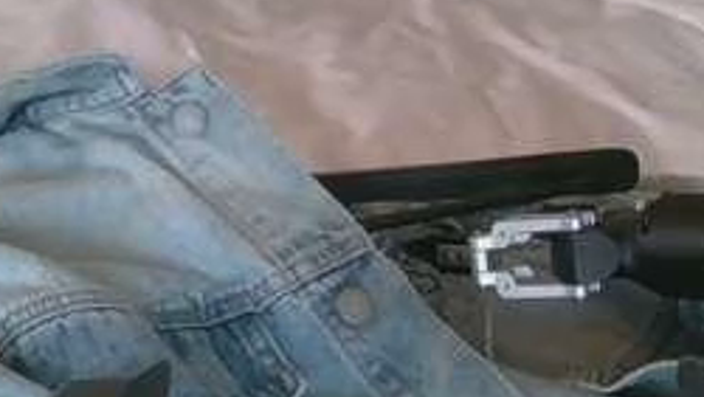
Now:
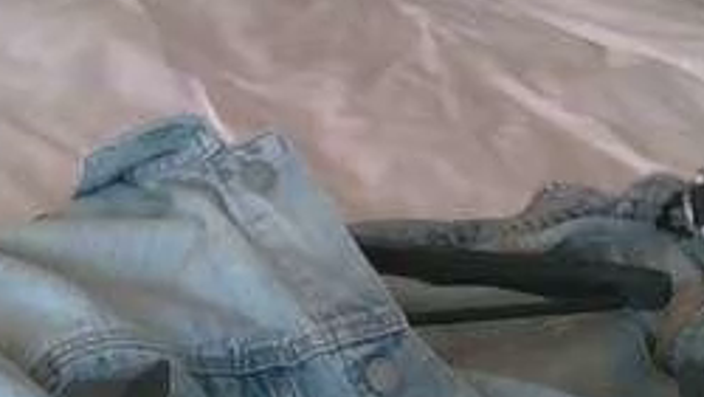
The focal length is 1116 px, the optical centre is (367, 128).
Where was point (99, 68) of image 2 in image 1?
[85, 24]
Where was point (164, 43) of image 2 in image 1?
out of view
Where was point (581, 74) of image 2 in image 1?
[576, 26]
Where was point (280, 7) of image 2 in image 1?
out of view
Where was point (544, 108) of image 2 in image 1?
[539, 60]
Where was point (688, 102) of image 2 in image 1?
[685, 53]
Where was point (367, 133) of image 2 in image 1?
[359, 87]
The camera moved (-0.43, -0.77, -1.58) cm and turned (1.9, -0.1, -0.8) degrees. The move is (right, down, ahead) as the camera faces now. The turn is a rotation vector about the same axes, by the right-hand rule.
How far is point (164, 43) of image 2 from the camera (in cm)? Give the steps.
In image 1: out of view, so can't triangulate
Depth by eye: about 101.6 cm
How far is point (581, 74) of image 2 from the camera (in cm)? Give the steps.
In image 1: (576, 26)
Lens distortion: small
Corrected for the turn = (576, 26) rotated by (-1.9, 0.1, 0.8) degrees = (579, 66)
Parallax in y = 66 - 74 = -8 px, too small to triangulate
Depth by eye: about 119.0 cm
